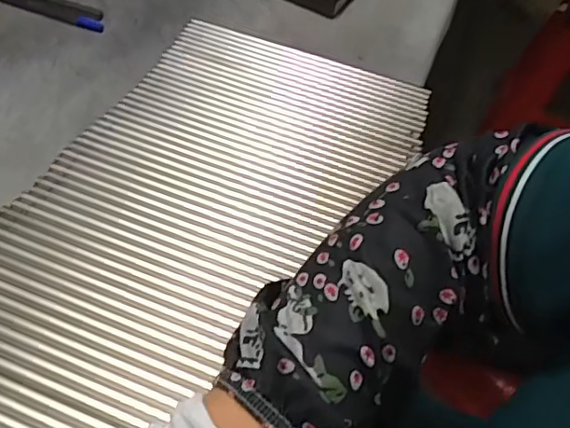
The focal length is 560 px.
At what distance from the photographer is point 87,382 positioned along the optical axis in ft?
0.963

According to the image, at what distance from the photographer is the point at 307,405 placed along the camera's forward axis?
244 millimetres

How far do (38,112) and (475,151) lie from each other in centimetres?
31.4

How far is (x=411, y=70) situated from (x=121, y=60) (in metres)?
0.279

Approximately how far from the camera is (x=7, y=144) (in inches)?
15.37

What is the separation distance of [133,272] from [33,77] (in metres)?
0.212

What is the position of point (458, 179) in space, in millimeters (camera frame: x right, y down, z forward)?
(84, -17, 285)

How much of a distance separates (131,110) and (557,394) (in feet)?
1.108

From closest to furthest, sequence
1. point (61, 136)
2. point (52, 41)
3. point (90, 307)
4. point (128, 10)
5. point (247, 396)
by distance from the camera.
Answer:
point (247, 396), point (90, 307), point (61, 136), point (52, 41), point (128, 10)

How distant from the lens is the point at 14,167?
37.6 centimetres

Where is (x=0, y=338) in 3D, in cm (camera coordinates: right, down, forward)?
(-15.6, 6.8, 29.7)

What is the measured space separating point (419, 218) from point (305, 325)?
74 mm

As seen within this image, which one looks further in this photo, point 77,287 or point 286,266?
point 286,266

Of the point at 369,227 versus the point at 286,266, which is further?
the point at 286,266

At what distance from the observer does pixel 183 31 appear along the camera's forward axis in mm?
509

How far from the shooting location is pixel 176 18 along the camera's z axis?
52.0 cm

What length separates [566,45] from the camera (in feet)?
4.370

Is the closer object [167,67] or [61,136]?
[61,136]

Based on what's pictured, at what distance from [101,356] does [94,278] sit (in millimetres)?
51

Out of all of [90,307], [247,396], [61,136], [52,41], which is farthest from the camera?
[52,41]

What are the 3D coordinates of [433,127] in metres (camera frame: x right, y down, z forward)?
(0.361, -0.215, 1.425)

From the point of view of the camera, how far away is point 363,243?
0.278m

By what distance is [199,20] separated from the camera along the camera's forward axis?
0.522 m
